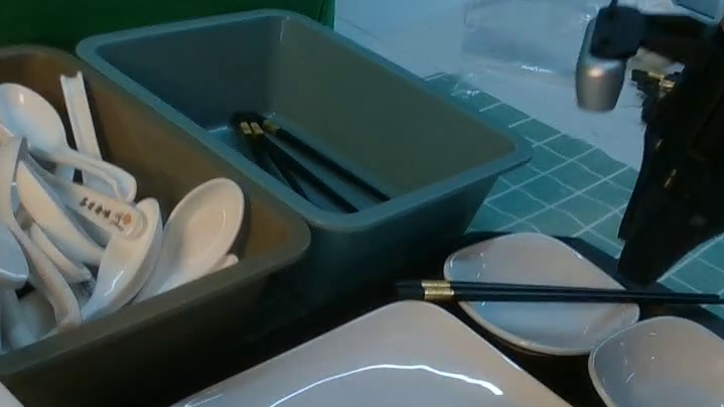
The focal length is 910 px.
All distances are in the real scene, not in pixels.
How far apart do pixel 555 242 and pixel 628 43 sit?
23.2 centimetres

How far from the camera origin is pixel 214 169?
24.20 inches

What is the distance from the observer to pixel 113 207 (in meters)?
0.573

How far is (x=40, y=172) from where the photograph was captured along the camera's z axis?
591 millimetres

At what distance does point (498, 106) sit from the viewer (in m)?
1.017

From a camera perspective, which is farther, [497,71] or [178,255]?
[497,71]

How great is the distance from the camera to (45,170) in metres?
0.622

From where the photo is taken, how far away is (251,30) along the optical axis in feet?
2.752

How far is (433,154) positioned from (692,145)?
29.3cm

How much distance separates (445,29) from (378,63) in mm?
448

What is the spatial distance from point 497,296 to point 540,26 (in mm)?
671

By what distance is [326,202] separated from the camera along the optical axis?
29.87 inches

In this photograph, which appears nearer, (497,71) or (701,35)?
(701,35)

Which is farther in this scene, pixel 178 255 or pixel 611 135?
pixel 611 135

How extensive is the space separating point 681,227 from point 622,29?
121mm

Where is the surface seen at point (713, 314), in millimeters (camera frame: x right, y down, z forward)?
(262, 83, 672)

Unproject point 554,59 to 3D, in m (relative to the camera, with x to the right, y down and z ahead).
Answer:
(0.243, -0.181, 1.161)

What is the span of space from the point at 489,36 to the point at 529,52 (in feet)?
0.202

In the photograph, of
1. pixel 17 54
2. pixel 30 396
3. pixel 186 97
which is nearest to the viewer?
pixel 30 396

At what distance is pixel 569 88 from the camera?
109.1 cm

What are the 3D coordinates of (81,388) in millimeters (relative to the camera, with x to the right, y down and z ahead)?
(-146, 96, 472)

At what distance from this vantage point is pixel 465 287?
63.8 centimetres

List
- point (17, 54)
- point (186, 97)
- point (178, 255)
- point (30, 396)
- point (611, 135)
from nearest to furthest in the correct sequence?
point (30, 396), point (178, 255), point (17, 54), point (186, 97), point (611, 135)
